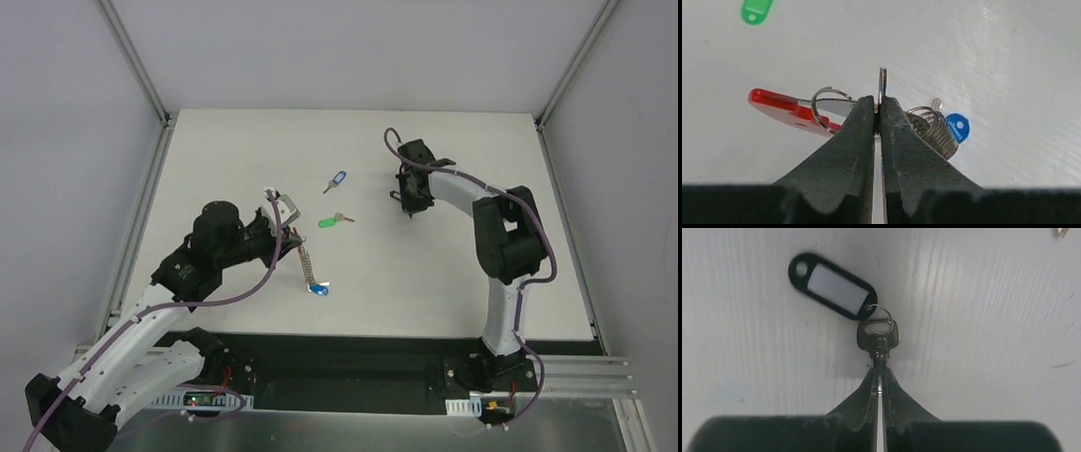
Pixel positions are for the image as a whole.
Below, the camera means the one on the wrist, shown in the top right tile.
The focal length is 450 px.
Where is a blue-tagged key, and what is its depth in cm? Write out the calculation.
Pixel: (958, 127)
Endpoints: (954, 114), (966, 138)
Size in pixels = √((966 - 954)² + (138 - 114)²) = 27 px
Actual size ≈ 2.0 cm
Depth = focal length × actual size / size in pixels = 450 × 2.0 / 27 = 33.3 cm
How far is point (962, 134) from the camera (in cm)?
33.6
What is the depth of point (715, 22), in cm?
36.7
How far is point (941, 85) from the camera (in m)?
0.35
